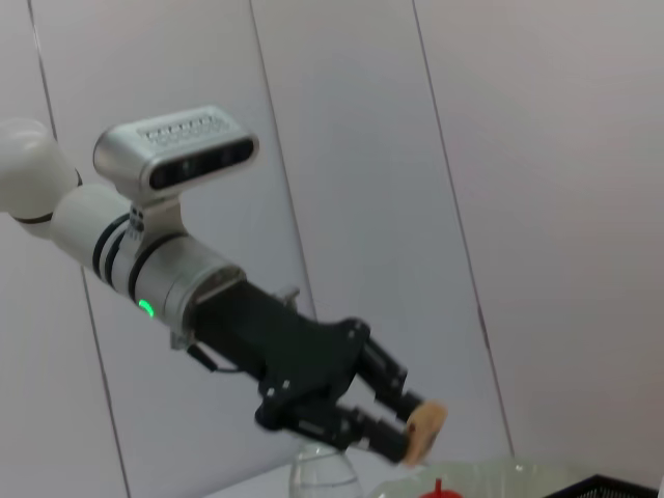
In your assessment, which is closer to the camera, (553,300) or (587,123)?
(587,123)

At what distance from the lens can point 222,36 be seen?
102.5cm

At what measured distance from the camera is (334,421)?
34.7 centimetres

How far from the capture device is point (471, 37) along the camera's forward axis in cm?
65.3

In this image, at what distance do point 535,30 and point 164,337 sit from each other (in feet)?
2.128

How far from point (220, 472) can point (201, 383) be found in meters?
0.137

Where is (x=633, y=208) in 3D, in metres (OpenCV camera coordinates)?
(0.248, -0.036, 0.534)

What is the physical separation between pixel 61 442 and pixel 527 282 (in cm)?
63.5

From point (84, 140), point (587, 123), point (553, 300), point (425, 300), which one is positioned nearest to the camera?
point (587, 123)

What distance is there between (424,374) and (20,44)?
2.318ft

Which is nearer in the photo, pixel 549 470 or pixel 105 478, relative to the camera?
pixel 549 470

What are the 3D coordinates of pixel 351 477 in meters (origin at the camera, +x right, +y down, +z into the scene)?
(0.010, 0.179, 0.498)

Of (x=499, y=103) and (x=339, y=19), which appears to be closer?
(x=499, y=103)

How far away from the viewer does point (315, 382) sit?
0.347 metres

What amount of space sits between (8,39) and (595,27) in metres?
0.745

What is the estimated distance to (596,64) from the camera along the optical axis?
53.9 cm

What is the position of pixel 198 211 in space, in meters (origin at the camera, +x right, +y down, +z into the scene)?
(-0.217, -0.061, 0.974)

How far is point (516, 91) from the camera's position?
2.022ft

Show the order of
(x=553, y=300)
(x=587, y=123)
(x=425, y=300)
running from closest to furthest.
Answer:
(x=587, y=123) < (x=553, y=300) < (x=425, y=300)

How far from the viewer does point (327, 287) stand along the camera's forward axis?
100.3 centimetres

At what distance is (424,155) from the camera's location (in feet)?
2.451

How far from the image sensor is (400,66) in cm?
75.7

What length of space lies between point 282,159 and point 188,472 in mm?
513
